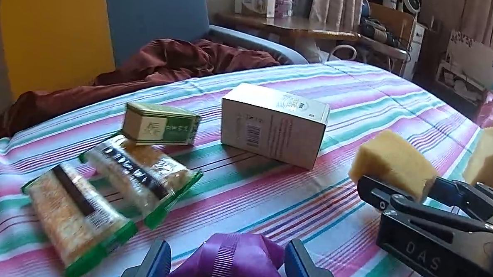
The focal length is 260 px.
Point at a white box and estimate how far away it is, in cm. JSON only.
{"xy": [274, 123], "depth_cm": 22.0}
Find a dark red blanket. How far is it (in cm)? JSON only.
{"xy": [158, 60], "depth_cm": 49.5}
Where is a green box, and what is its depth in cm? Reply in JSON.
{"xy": [159, 124], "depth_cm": 21.1}
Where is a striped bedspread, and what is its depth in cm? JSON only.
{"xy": [378, 94], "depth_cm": 40.9}
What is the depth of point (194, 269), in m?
0.104
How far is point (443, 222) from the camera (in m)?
0.097
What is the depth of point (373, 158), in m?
0.163
